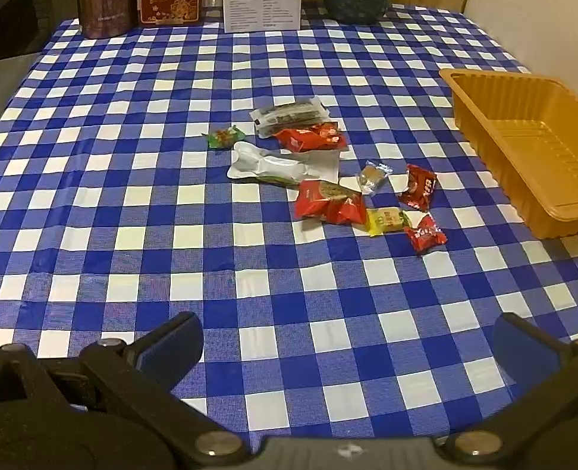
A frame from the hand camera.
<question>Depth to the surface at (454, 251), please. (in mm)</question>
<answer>388</answer>
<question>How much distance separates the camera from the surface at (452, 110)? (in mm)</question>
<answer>561</answer>
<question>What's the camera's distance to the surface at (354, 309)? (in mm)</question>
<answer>347</answer>
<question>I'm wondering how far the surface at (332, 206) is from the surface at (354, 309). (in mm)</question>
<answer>100</answer>
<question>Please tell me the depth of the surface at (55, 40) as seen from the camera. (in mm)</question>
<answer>667</answer>
